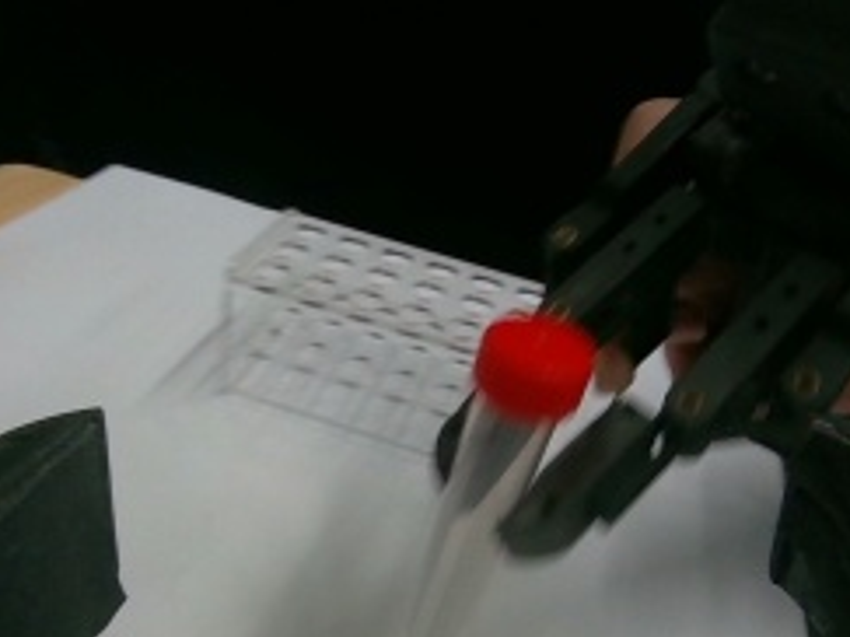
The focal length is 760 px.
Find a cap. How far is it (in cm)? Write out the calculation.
Pixel: (536, 351)
Edge pixels: (479, 348), (585, 384)
Size in the image = √((585 − 479)² + (384 − 348)²) = 112 px
Actual size ≈ 2.0 cm
Depth = focal length × actual size ÷ size in the image = 760 × 2.0 ÷ 112 = 13.6 cm
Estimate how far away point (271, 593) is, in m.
0.301
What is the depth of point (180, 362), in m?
0.410
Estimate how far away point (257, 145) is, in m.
1.097
